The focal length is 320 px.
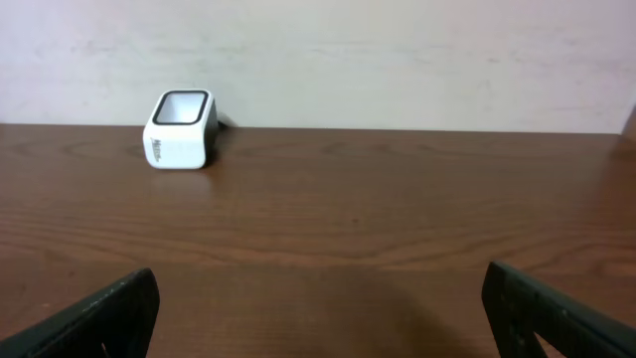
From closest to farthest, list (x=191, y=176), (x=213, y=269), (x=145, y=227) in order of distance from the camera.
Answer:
(x=213, y=269) → (x=145, y=227) → (x=191, y=176)

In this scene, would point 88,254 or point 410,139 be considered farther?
point 410,139

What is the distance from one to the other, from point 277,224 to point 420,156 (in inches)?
10.68

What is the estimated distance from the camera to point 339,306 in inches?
10.91

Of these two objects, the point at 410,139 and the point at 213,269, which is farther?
the point at 410,139

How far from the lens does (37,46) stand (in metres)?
0.553

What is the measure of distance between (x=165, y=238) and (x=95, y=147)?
30.4 cm

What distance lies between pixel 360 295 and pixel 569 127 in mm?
560

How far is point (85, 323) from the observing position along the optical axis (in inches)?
2.61

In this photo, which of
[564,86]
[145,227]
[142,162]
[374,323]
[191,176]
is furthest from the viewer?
[564,86]

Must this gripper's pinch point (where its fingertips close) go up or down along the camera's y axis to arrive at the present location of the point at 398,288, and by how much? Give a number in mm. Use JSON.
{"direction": "down", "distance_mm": 67}

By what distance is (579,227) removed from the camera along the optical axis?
1.208 ft

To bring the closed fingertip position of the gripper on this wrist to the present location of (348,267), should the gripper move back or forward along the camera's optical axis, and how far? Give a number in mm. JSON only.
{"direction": "forward", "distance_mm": 222}

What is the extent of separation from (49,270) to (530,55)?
28.14 inches

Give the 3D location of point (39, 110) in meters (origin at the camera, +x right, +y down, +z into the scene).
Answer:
(-0.531, -0.128, 0.614)

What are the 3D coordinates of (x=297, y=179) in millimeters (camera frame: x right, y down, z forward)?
(-24, 3, 456)

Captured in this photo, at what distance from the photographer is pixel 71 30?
0.537 metres

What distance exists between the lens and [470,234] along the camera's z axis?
35.7cm

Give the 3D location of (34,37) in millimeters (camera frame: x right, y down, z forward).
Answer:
(-479, -239, 546)

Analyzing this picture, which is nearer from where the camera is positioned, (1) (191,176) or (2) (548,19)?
(1) (191,176)

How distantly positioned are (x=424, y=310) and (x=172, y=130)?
0.388 m

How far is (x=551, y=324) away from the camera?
69 mm

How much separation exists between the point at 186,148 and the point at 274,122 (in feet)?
0.638

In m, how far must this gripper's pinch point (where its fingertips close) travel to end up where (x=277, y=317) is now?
0.195

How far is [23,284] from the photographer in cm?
29.7

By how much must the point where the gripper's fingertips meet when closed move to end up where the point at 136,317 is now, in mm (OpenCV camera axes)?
(-47, 2, -11)

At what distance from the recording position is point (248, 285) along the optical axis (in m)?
0.296
